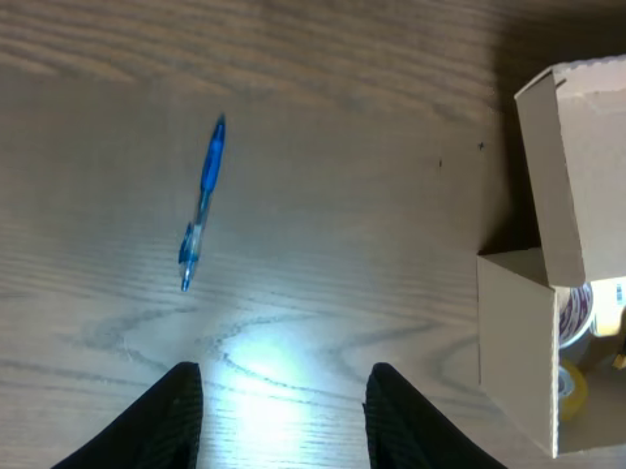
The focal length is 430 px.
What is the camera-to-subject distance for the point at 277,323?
376 mm

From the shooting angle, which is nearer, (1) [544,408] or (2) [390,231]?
(1) [544,408]

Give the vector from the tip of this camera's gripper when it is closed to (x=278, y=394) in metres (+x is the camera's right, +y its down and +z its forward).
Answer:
(-0.024, 0.114, 0.295)

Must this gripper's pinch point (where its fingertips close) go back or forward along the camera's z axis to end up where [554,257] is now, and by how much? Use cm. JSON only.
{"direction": "forward", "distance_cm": 19.2}

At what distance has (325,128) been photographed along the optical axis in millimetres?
350

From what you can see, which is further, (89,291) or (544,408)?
(89,291)

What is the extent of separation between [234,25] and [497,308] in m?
0.311

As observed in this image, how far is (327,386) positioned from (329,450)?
0.068 metres

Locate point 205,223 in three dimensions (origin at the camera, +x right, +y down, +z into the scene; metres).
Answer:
(-0.091, -0.009, 0.349)

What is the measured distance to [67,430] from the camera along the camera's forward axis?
365 mm

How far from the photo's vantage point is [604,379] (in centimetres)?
41.6

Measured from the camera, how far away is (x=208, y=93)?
1.081 ft

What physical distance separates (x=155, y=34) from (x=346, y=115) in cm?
16.1

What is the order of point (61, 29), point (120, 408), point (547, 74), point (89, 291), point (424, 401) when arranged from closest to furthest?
point (424, 401) → point (547, 74) → point (61, 29) → point (89, 291) → point (120, 408)

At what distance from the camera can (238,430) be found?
39.0 centimetres

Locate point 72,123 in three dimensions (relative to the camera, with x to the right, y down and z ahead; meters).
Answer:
(-0.189, -0.088, 0.318)

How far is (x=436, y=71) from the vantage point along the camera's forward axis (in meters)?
0.355

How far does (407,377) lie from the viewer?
40.6cm

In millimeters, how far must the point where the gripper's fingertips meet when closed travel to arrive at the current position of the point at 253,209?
268

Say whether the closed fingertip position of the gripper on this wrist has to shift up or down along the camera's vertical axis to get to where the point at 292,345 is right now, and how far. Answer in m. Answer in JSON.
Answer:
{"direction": "down", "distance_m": 0.067}

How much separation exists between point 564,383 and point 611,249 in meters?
0.128

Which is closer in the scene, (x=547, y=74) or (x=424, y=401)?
(x=424, y=401)

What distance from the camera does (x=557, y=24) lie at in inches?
14.28

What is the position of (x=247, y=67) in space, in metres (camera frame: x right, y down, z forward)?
(-0.052, -0.132, 0.330)

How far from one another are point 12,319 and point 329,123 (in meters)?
0.315

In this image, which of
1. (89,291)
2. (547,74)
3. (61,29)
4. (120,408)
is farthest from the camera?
(120,408)

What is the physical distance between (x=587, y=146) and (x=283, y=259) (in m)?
0.240
